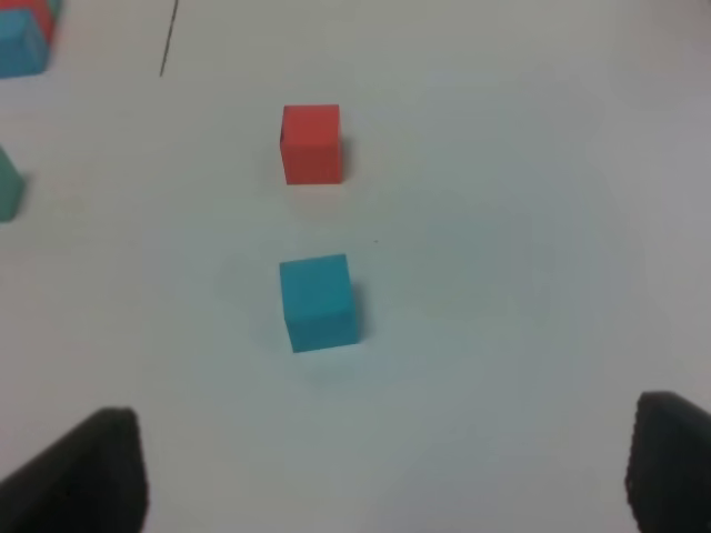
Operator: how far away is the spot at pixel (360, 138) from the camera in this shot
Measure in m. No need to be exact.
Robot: 0.51 m
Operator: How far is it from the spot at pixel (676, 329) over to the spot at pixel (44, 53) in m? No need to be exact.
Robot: 0.54 m
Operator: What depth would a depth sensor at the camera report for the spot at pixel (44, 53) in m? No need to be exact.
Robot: 0.59 m
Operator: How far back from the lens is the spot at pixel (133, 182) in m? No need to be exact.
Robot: 0.50 m
